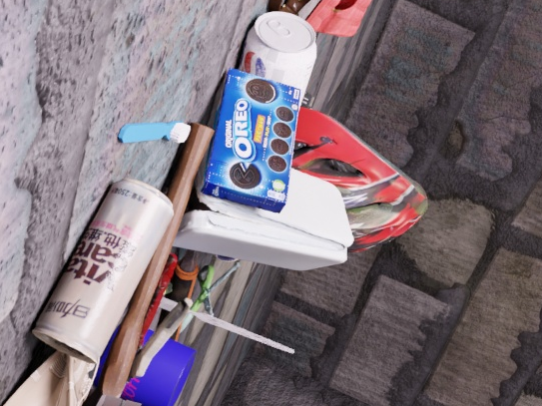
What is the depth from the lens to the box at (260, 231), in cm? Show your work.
Edges: (186, 213), (350, 245)
True span parallel to the image plane ~ 17.9 cm
Span in pixels = sqrt((350 - 186)**2 + (245 - 213)**2) = 167 px
Focal length ~ 920 px
Depth = focal length * true span / span in pixels = 920 * 17.9 / 167 = 98.6 cm
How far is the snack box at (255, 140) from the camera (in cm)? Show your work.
Edges: (270, 80), (240, 204)
True span parallel to the image plane ~ 12.8 cm
Span in pixels = sqrt((270 - 240)**2 + (204 - 80)**2) = 128 px
Depth = focal length * true span / span in pixels = 920 * 12.8 / 128 = 92.0 cm
